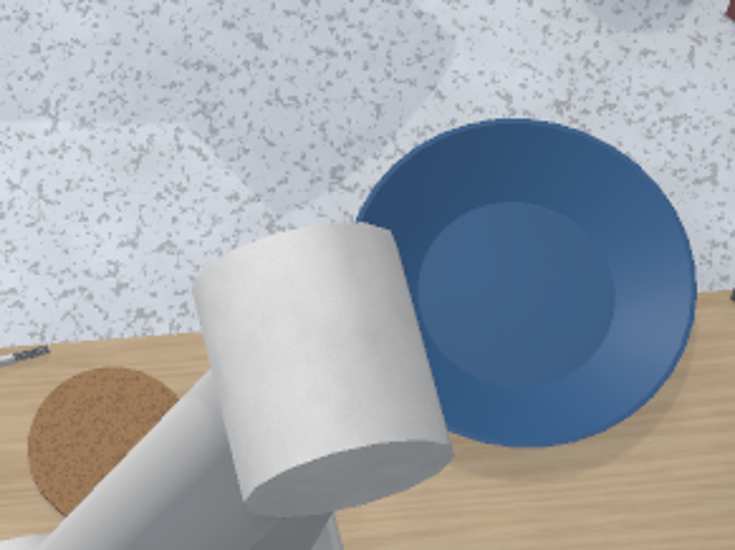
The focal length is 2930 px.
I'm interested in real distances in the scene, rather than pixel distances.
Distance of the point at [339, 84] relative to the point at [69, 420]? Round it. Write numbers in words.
Twenty-four centimetres.
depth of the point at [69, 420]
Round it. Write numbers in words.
One hundred fifty-one centimetres.
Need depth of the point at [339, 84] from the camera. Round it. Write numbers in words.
One hundred sixty centimetres.
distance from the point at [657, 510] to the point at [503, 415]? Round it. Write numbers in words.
Nine centimetres.
